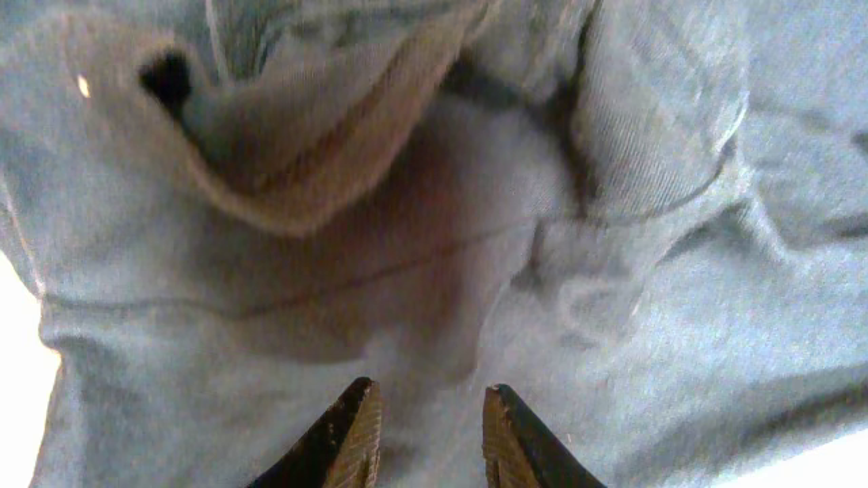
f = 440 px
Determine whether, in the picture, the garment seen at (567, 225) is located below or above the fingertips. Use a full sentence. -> The garment seen at (567, 225) appears above the fingertips in the picture.
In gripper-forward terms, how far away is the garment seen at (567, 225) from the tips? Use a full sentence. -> The gripper's remaining advance to be level with the garment seen at (567, 225) is 1.7 in.
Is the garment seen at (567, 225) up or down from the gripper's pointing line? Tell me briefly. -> You'd move up.
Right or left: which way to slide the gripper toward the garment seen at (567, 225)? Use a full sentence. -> To center on the garment seen at (567, 225), the arm must translate right.
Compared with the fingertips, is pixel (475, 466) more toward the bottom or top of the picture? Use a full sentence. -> Pixel (475, 466) is nearer the bottom of the picture than the fingertips.
